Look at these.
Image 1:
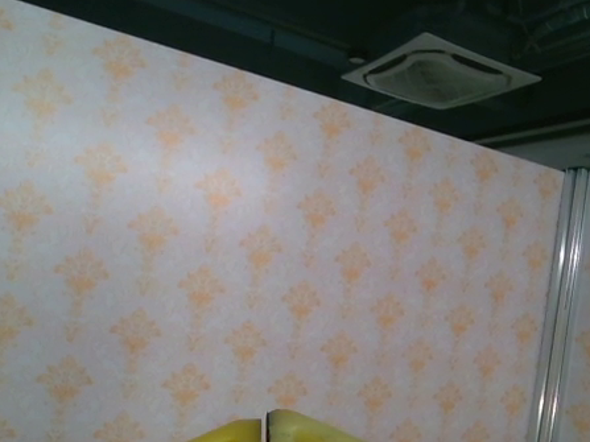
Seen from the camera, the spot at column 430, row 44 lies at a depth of 315 centimeters.
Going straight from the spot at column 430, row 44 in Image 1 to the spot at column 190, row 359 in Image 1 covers 295 centimeters.
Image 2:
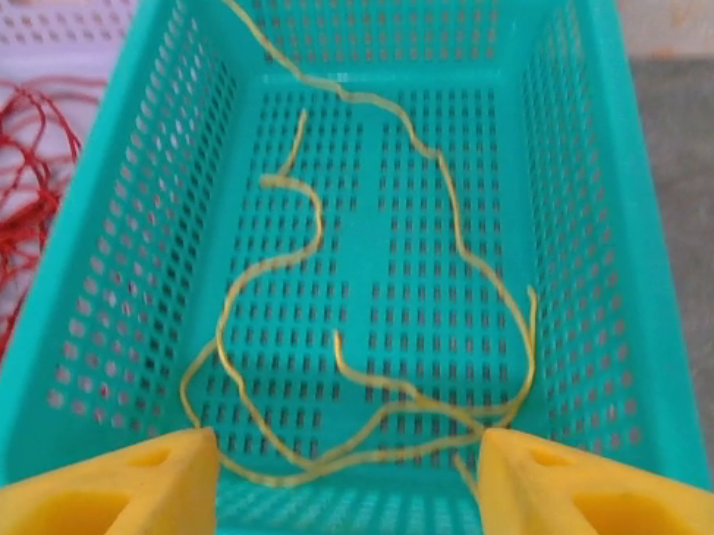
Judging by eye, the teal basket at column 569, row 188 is 29 centimeters from the camera.
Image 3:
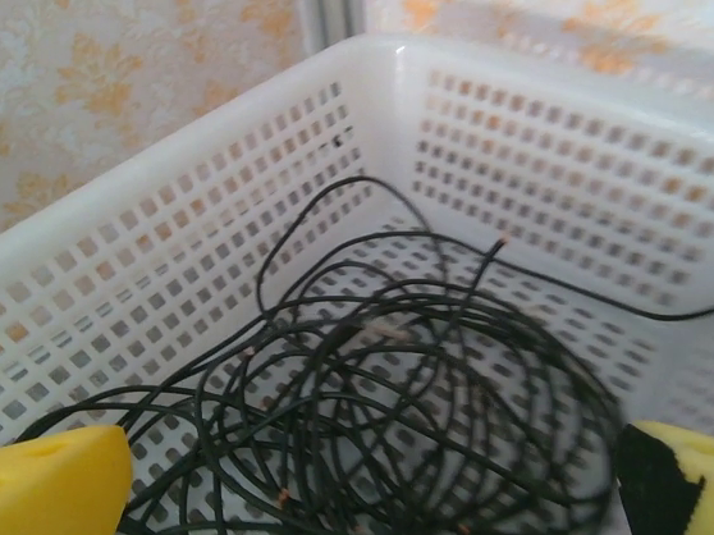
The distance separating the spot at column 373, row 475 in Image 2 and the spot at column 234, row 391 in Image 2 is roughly 9 centimeters.
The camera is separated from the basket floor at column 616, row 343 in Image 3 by 25 centimeters.
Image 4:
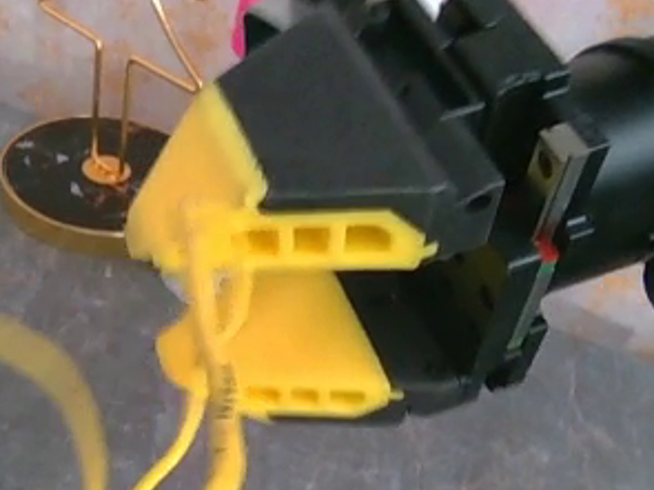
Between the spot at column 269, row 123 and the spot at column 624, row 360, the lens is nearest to the spot at column 269, row 123.
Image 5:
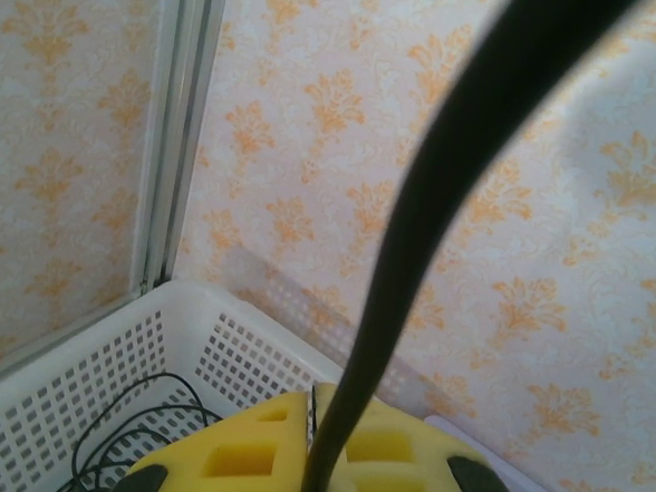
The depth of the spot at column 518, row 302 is 34 centimeters.
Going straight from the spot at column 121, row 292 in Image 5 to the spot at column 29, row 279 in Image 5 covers 14 centimeters.
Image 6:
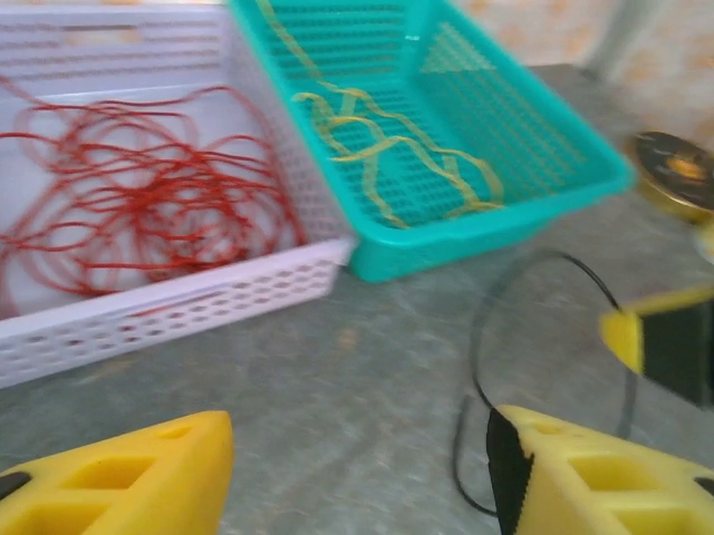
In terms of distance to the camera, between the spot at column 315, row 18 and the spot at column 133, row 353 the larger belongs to the spot at column 315, row 18.
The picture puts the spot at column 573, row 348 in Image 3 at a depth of 25 centimeters.
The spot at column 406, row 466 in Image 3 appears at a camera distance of 22 centimeters.
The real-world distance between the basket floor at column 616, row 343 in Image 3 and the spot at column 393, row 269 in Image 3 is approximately 12 centimeters.
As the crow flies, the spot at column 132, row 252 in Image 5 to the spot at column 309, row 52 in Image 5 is 32 centimeters.
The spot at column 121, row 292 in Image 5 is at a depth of 54 centimeters.
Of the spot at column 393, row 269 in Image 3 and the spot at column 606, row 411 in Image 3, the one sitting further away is the spot at column 393, row 269 in Image 3.
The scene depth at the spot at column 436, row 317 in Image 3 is 26 centimeters.
